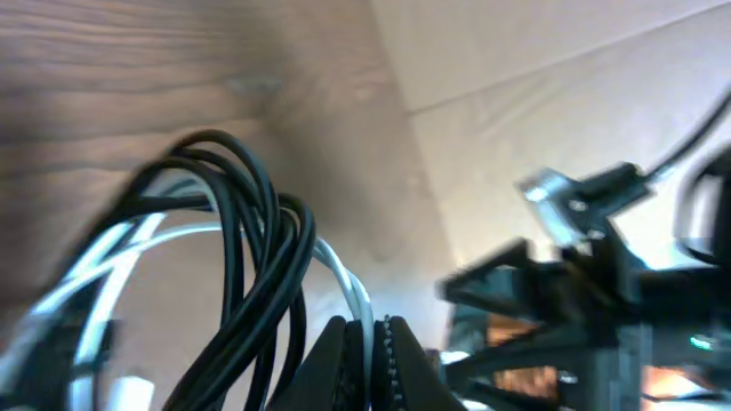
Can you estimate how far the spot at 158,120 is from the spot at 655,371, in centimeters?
33.9
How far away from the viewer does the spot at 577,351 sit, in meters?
0.173
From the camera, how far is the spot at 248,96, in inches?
12.8
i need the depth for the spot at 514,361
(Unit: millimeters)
190
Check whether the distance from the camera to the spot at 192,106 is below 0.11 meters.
no
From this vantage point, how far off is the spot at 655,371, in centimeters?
21.5
